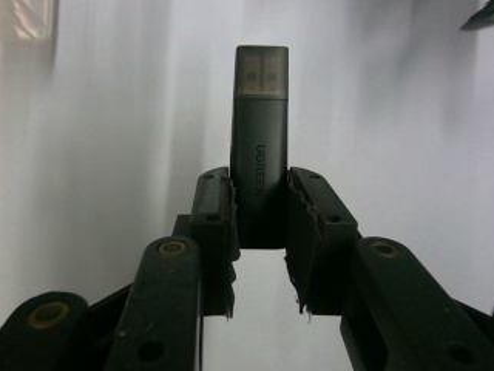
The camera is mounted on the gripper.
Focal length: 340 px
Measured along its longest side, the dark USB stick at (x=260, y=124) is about 5.4 centimetres.
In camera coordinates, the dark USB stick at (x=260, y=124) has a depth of 9.0 centimetres.
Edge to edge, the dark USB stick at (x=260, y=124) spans 1.5 centimetres.
